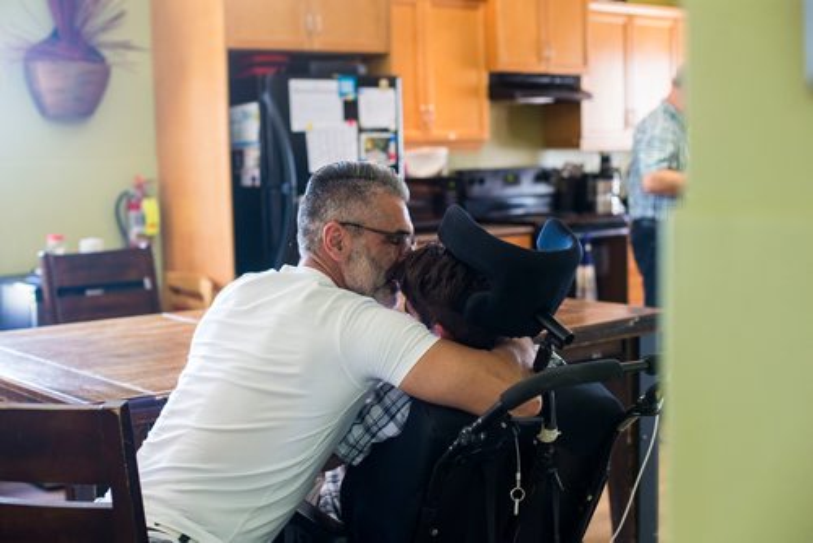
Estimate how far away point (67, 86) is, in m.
4.77
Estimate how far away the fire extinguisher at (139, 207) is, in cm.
510.5
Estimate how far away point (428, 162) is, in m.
5.98
